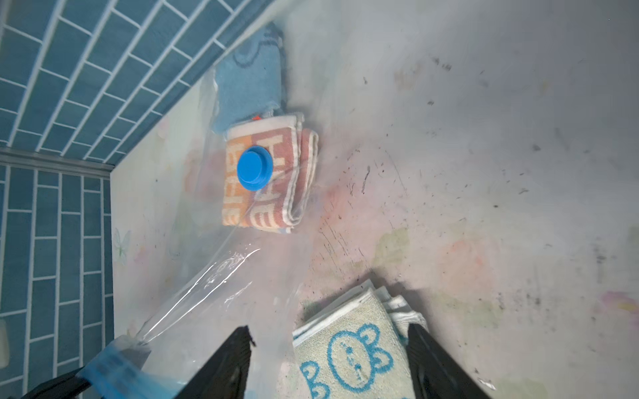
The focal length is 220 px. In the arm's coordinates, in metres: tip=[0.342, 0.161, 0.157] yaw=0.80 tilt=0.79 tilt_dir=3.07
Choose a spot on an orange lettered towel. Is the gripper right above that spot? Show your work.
Orange lettered towel: at (263, 193)
Spot straight below the gripper: (406, 278)
Error right in the picture ~ -0.164 m
Error up in the picture ~ 0.086 m
Picture right, in the arm's axes = (cos(yaw), sin(yaw)) = (cos(0.80), sin(0.80)) = (0.697, 0.717)
Picture up, in the arm's axes = (-sin(yaw), cos(yaw)) = (-0.717, 0.697)
Move = error right * picture right + error up * picture up = -0.164 * (0.697, 0.717) + 0.086 * (-0.717, 0.697) = (-0.176, -0.058) m
New position = tip + move = (0.342, 0.161) + (-0.176, -0.058) = (0.166, 0.103) m
Length of the move = sqrt((-0.176)**2 + (-0.058)**2) = 0.185 m
Lined up (within 0.02 m)? 0.185 >= 0.02, so no
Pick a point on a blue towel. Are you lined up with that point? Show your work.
Blue towel: at (247, 87)
Spot straight below the gripper: (406, 278)
Error right in the picture ~ -0.206 m
Error up in the picture ~ 0.235 m
Picture right, in the arm's axes = (cos(yaw), sin(yaw)) = (cos(0.80), sin(0.80)) = (0.697, 0.717)
Picture up, in the arm's axes = (-sin(yaw), cos(yaw)) = (-0.717, 0.697)
Move = error right * picture right + error up * picture up = -0.206 * (0.697, 0.717) + 0.235 * (-0.717, 0.697) = (-0.312, 0.016) m
New position = tip + move = (0.342, 0.161) + (-0.312, 0.016) = (0.030, 0.177) m
Length of the move = sqrt((-0.312)**2 + 0.016**2) = 0.312 m
Lined up (within 0.02 m)? 0.312 >= 0.02, so no
